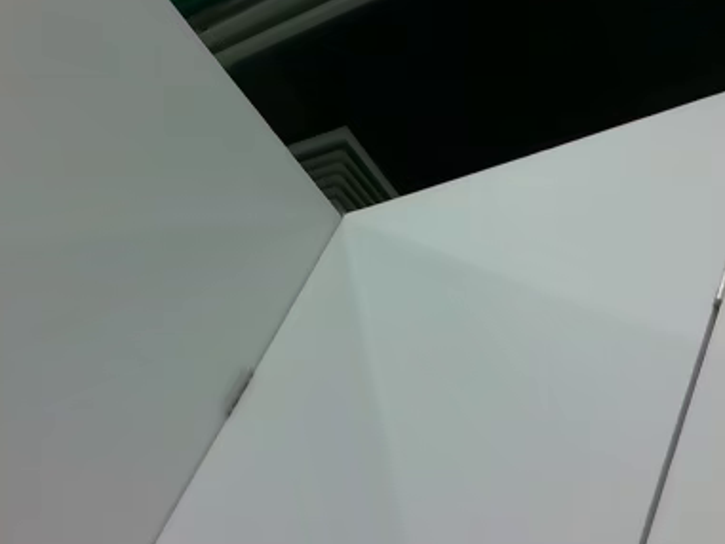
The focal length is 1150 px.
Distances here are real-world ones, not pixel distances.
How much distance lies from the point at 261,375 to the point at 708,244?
38.1 cm

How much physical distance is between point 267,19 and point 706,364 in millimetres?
2338

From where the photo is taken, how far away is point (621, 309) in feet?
2.293

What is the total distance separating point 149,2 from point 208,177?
0.474ft

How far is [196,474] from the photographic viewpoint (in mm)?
869

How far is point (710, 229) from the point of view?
2.293ft

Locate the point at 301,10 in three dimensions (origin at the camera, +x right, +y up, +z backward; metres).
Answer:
(-0.146, 0.626, -2.751)

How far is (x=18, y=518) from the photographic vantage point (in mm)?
743

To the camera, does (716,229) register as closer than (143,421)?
Yes

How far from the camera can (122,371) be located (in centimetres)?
83.0

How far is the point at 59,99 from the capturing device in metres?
0.825

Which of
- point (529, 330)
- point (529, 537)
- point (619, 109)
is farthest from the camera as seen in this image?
point (619, 109)

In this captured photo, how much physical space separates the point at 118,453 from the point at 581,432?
0.344 metres

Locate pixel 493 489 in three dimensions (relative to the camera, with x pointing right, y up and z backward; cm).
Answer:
(7.4, -12.3, -65.7)

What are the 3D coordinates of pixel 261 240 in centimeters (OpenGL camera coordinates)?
(-8.4, 2.6, -95.9)

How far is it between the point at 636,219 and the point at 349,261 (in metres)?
0.291

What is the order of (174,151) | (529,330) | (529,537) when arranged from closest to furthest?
1. (529,537)
2. (529,330)
3. (174,151)

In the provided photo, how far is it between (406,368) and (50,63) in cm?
33.6

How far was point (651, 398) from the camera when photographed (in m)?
0.626

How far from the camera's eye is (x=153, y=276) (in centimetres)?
86.6

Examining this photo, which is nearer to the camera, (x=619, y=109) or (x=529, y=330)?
(x=529, y=330)

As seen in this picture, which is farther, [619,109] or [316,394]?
[619,109]

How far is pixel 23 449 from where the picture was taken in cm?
75.7
